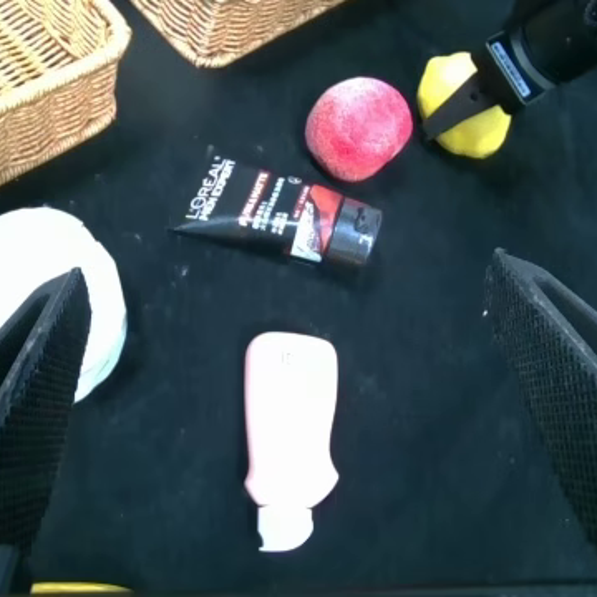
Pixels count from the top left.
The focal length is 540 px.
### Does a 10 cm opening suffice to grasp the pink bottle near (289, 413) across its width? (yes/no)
Yes.

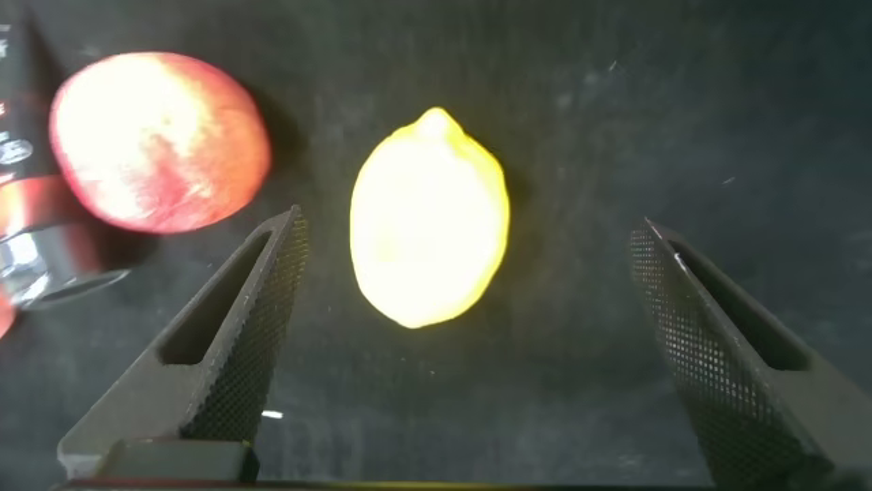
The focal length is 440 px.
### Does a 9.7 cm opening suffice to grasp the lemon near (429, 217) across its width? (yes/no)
Yes.

